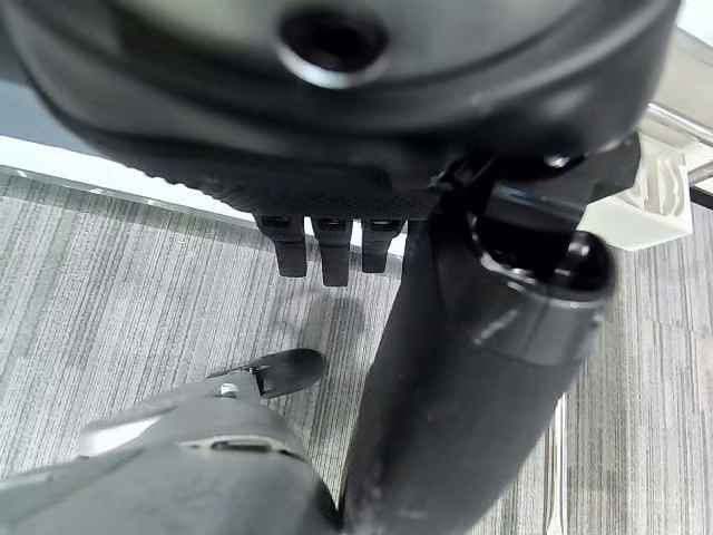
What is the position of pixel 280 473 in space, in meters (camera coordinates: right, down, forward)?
(-0.028, 0.059, 0.104)

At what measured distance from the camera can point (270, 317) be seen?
1.923ft

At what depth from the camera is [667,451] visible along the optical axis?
750mm

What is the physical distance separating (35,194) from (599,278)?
75.5 centimetres

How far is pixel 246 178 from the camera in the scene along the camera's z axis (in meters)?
0.062

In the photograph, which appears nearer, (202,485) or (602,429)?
(202,485)

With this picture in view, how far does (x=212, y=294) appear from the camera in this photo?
0.568m

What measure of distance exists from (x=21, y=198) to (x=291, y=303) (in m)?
0.445

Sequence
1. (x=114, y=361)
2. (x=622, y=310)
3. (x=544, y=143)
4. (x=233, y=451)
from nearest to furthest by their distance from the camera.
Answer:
(x=544, y=143), (x=233, y=451), (x=114, y=361), (x=622, y=310)

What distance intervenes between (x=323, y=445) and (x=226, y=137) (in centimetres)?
60.0

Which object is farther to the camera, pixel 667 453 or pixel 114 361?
pixel 667 453

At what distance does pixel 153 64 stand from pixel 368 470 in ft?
0.258

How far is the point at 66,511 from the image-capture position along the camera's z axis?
0.235 ft

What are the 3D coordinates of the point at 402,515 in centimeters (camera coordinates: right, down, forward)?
(0.6, 4.9, 7.2)

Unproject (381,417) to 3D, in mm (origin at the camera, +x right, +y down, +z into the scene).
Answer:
(2, 27, 66)

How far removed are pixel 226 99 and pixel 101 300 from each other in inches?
24.74

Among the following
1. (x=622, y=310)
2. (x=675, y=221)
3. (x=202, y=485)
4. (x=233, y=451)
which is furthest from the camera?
(x=622, y=310)

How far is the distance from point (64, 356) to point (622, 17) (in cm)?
68.6

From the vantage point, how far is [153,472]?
0.295 ft

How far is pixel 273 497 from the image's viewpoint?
94 millimetres

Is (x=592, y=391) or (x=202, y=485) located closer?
(x=202, y=485)

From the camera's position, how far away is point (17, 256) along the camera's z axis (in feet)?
1.670

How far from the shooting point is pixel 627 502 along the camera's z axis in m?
0.697
